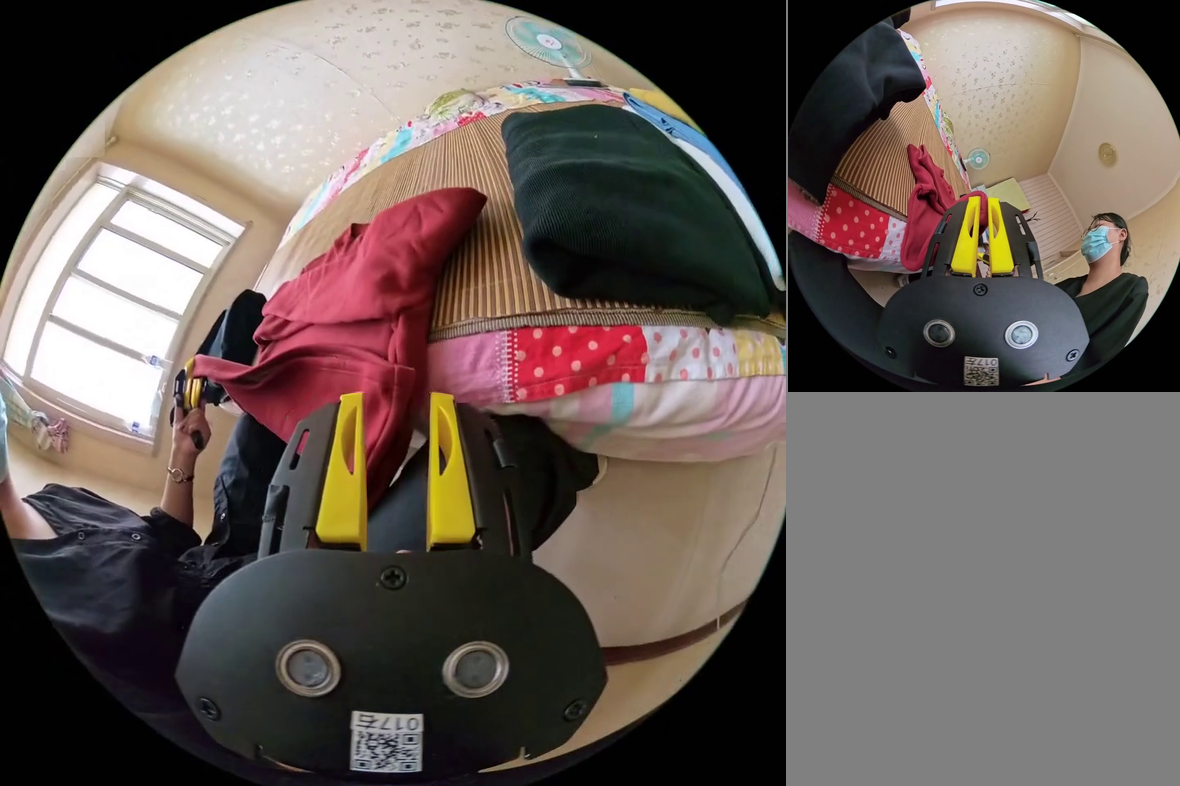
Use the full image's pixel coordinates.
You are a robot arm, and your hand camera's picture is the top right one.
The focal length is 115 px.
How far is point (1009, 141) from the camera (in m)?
2.48
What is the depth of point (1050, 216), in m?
3.44
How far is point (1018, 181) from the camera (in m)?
4.05
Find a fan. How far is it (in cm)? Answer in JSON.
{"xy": [978, 158], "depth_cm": 223.2}
